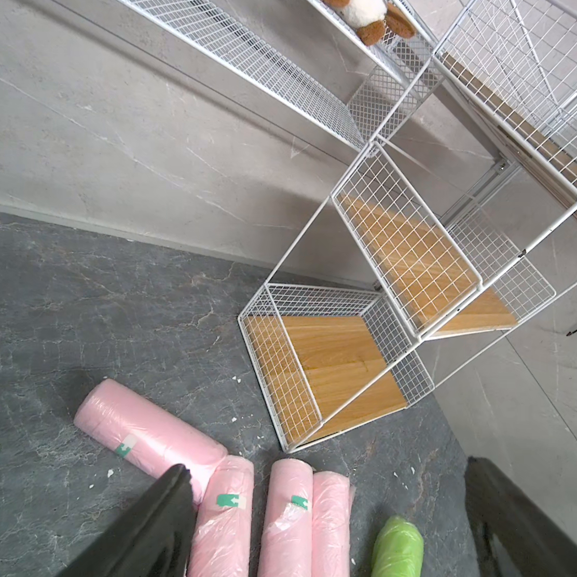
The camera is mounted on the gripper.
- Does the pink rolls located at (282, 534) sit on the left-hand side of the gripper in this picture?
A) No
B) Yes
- B) Yes
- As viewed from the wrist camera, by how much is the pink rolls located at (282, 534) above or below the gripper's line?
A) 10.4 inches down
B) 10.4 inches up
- A) 10.4 inches down
